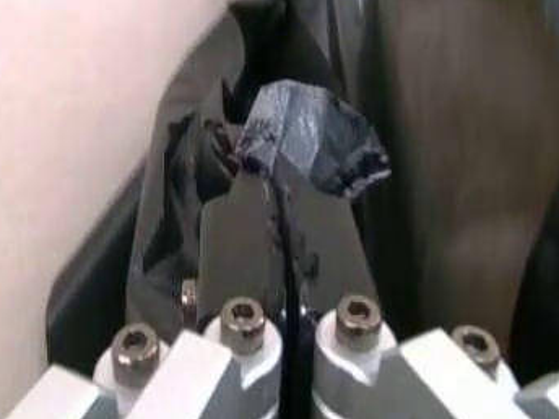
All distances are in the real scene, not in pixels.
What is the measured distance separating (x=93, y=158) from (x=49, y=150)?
0.070 ft

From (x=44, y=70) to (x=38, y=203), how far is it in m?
0.046

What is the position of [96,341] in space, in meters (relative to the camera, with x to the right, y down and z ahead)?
(-0.085, 0.046, 0.239)

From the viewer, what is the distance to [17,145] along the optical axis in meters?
0.222

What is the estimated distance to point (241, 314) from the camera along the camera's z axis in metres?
0.094

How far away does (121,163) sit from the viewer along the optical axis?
25.5 centimetres

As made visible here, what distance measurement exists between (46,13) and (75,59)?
0.020m

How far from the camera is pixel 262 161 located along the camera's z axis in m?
0.132

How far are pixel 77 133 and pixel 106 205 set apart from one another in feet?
0.102

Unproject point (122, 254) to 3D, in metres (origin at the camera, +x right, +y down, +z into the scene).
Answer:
(-0.076, 0.016, 0.250)

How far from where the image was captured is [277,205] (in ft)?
0.400

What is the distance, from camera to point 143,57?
252mm

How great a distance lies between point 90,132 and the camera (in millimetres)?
242

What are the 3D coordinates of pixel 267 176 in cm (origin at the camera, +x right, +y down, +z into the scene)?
(-0.3, -0.6, 12.9)

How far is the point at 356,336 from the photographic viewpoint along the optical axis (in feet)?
0.304

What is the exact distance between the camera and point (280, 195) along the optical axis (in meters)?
0.124
